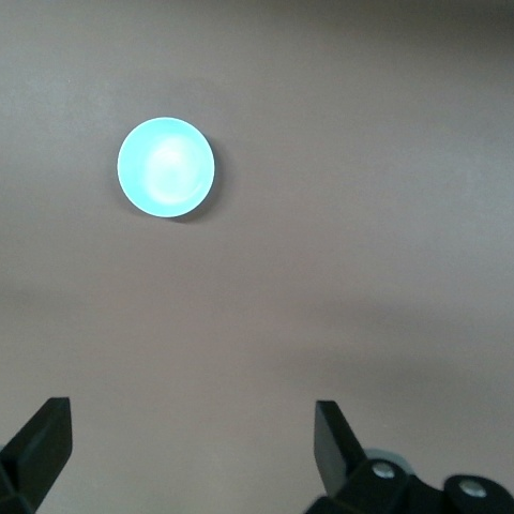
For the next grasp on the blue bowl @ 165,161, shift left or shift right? left
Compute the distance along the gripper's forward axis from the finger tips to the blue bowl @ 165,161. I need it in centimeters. 40
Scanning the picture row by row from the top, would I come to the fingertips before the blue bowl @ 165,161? no
